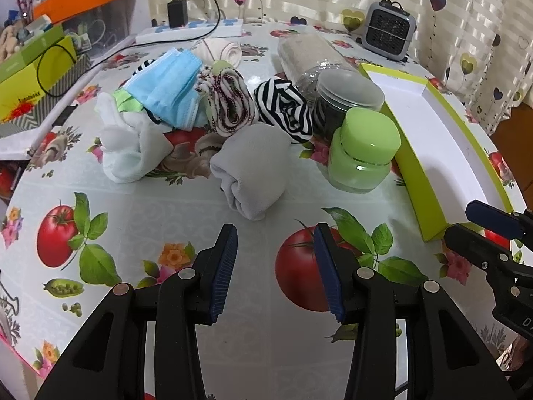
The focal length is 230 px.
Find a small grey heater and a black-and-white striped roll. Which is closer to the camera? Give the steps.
Small grey heater: pixel (388, 28), depth ≈ 40.6 cm
Black-and-white striped roll: pixel (281, 105), depth ≈ 22.4 cm
Compare the depths: 22.4 < 40.6
Closer: black-and-white striped roll
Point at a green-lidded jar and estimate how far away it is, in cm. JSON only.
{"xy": [363, 147], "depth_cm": 15.6}
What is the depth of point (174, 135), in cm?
22.5
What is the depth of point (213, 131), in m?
0.233
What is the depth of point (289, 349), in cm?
11.4
